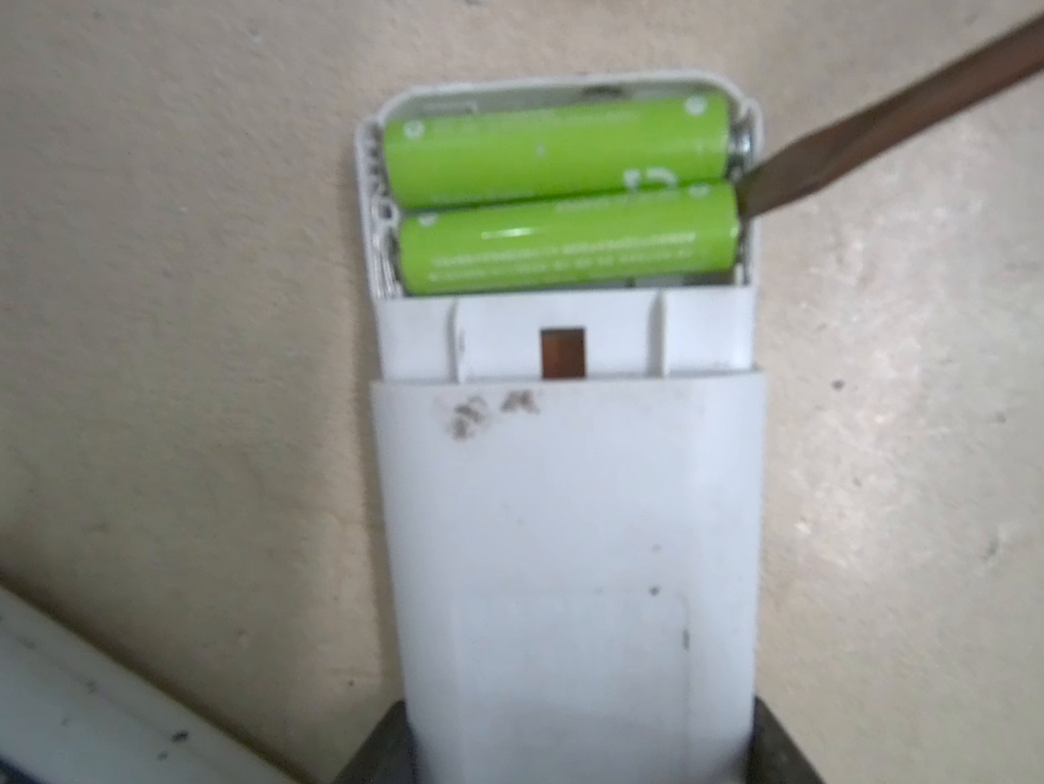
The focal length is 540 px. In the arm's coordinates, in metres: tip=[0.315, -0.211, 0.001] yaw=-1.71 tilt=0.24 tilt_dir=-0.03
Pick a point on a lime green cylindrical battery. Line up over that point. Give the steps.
Lime green cylindrical battery: pixel (622, 146)
Where the gripper would land: (570, 732)
Error right in the picture ≈ 0.007 m
Error up in the picture ≈ 0.086 m
Picture right, in the arm's axes = (cos(yaw), sin(yaw)) = (cos(-1.71), sin(-1.71)) = (-0.139, -0.990)
Picture up, in the arm's axes = (-sin(yaw), cos(yaw)) = (0.990, -0.139)
Move = error right × picture right + error up × picture up = 0.007 × (-0.139, -0.990) + 0.086 × (0.990, -0.139) = (0.084, -0.019) m
New position = tip + move = (0.315, -0.211) + (0.084, -0.019) = (0.399, -0.230) m
Distance to move = √(0.084² + (-0.019)²) = 0.086 m
Lined up to begin with (within 0.02 m)? 0.086 ≥ 0.02, so no
